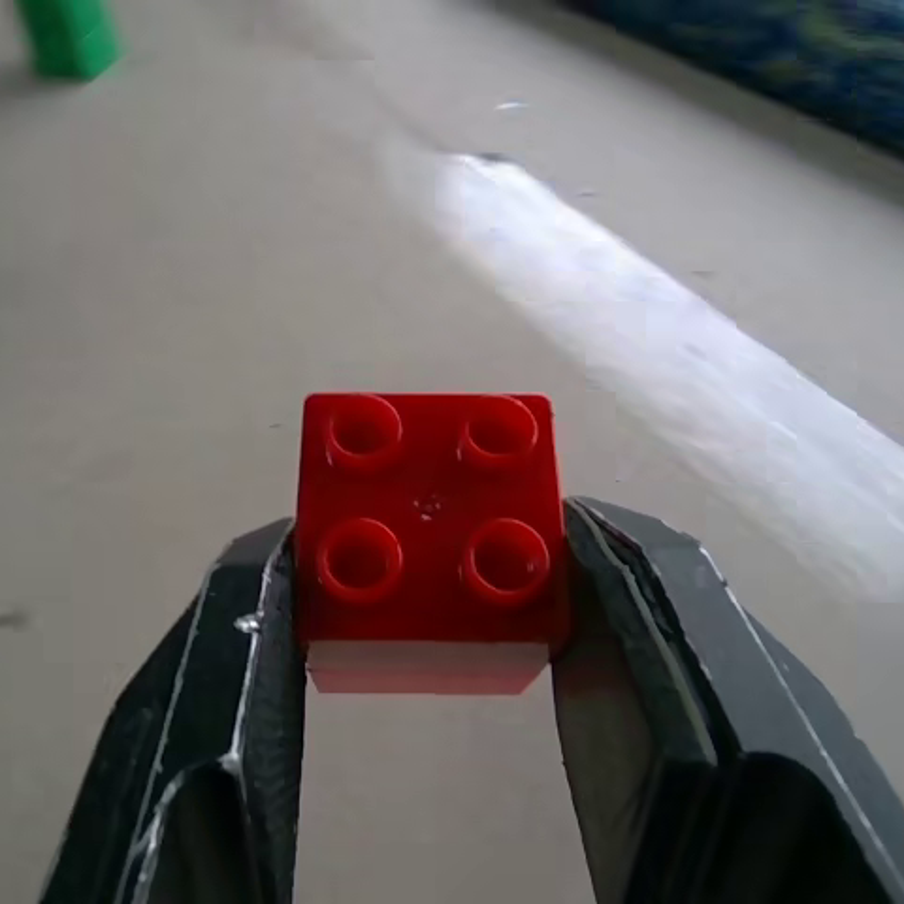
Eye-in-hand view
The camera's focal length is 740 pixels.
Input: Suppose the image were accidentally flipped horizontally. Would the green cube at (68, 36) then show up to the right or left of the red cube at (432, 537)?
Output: right
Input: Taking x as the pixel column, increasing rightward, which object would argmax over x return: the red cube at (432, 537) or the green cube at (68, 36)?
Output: the red cube
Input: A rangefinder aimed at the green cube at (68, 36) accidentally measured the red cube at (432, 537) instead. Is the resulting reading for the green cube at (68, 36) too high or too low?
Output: too low
